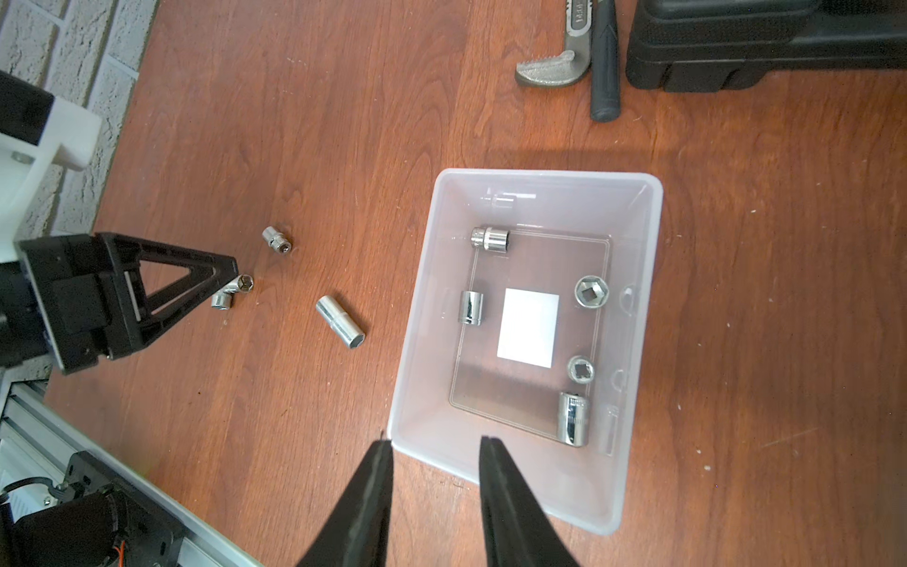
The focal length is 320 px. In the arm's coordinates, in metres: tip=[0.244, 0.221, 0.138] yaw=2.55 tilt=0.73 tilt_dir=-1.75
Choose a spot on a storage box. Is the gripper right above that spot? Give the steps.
Storage box: at (581, 219)
Going straight down, the gripper lands at: (505, 398)
Error right in the picture ~ 0.053 m
Error up in the picture ~ 0.103 m
Picture right, in the arm's axes = (cos(yaw), sin(yaw)) = (cos(2.55), sin(2.55)) = (-0.830, 0.558)
Picture up, in the arm's axes = (-sin(yaw), cos(yaw)) = (-0.558, -0.830)
Move = error right * picture right + error up * picture up = 0.053 * (-0.830, 0.558) + 0.103 * (-0.558, -0.830) = (-0.101, -0.056) m
Target = tip + move = (0.244, 0.221) + (-0.101, -0.056) = (0.143, 0.165) m
Distance to move = sqrt((-0.101)**2 + (-0.056)**2) = 0.115 m
Lined up (within 0.02 m)? 0.115 >= 0.02, so no
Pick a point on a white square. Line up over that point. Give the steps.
White square: at (530, 308)
Going straight down, the gripper lands at: (505, 398)
Error right in the picture ~ 0.020 m
Error up in the picture ~ 0.057 m
Picture right, in the arm's axes = (cos(yaw), sin(yaw)) = (cos(2.55), sin(2.55)) = (-0.830, 0.558)
Picture up, in the arm's axes = (-sin(yaw), cos(yaw)) = (-0.558, -0.830)
Move = error right * picture right + error up * picture up = 0.020 * (-0.830, 0.558) + 0.057 * (-0.558, -0.830) = (-0.048, -0.036) m
Target = tip + move = (0.244, 0.221) + (-0.048, -0.036) = (0.196, 0.185) m
Distance to move = sqrt((-0.048)**2 + (-0.036)**2) = 0.060 m
Already lined up (within 0.02 m)? 0.060 >= 0.02, so no
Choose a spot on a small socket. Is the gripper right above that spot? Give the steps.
Small socket: at (489, 239)
Going straight down, the gripper lands at: (505, 398)
Error right in the picture ~ -0.005 m
Error up in the picture ~ 0.100 m
Picture right, in the arm's axes = (cos(yaw), sin(yaw)) = (cos(2.55), sin(2.55)) = (-0.830, 0.558)
Picture up, in the arm's axes = (-sin(yaw), cos(yaw)) = (-0.558, -0.830)
Move = error right * picture right + error up * picture up = -0.005 * (-0.830, 0.558) + 0.100 * (-0.558, -0.830) = (-0.052, -0.086) m
Target = tip + move = (0.244, 0.221) + (-0.052, -0.086) = (0.192, 0.135) m
Distance to move = sqrt((-0.052)**2 + (-0.086)**2) = 0.100 m
Lined up (within 0.02 m)? 0.100 >= 0.02, so no
